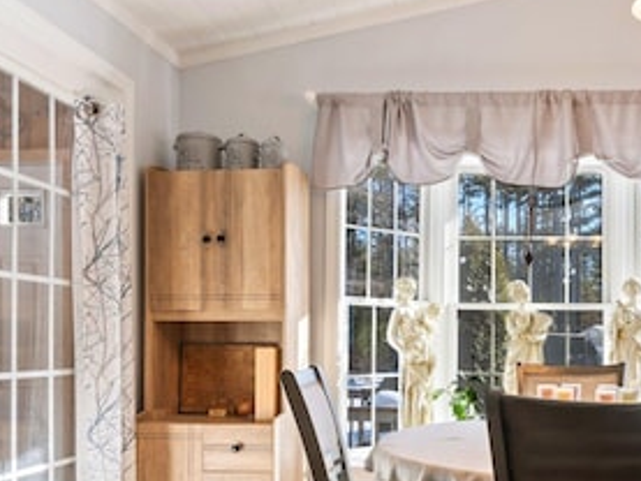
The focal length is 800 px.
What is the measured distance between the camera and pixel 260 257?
3.35m

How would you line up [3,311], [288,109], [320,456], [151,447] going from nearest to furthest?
1. [320,456]
2. [3,311]
3. [151,447]
4. [288,109]

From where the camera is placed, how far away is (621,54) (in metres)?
3.48

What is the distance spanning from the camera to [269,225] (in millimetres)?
3353

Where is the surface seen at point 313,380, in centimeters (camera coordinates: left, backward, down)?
(2, -232, 40)

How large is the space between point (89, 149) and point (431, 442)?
5.56 ft

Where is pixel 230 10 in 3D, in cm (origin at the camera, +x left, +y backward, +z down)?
(35, -359, -96)

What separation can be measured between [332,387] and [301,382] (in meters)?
1.46

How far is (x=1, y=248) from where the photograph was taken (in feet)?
8.91

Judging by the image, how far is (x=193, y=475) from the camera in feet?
10.5

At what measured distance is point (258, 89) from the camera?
3.87 m

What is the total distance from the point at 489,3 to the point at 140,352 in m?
2.16

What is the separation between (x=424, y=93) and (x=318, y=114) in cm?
50

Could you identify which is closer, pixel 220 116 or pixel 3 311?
pixel 3 311

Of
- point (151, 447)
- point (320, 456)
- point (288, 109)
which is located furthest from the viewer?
point (288, 109)

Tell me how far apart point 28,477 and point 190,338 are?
3.37ft

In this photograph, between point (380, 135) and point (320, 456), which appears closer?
point (320, 456)

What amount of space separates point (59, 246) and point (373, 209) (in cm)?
138

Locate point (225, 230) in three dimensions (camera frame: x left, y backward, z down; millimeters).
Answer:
(368, -3400, -35)

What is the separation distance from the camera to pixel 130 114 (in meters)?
3.48

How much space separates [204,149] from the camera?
358 cm

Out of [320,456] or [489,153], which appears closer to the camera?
[320,456]

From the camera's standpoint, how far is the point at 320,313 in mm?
3659
